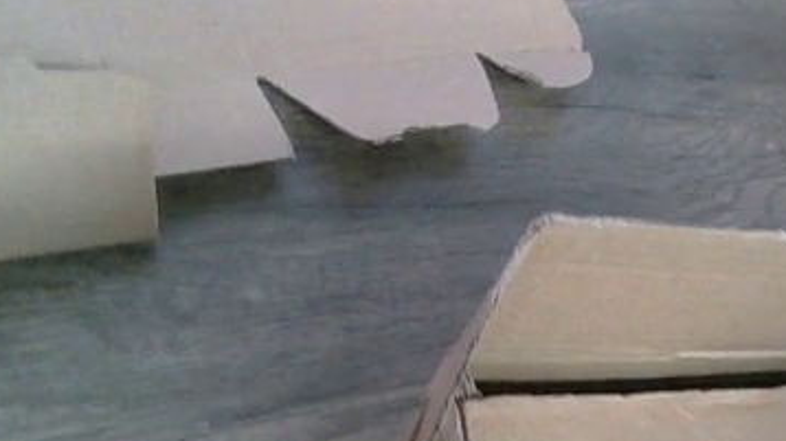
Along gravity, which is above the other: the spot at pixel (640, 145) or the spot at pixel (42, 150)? spot at pixel (42, 150)
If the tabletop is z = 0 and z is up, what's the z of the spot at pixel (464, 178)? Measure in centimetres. 0.0
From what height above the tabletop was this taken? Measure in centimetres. 25.3
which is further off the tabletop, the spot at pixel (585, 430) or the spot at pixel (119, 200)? spot at pixel (585, 430)
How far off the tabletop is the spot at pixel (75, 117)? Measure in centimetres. 3.5
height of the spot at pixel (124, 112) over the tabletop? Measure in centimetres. 3.4
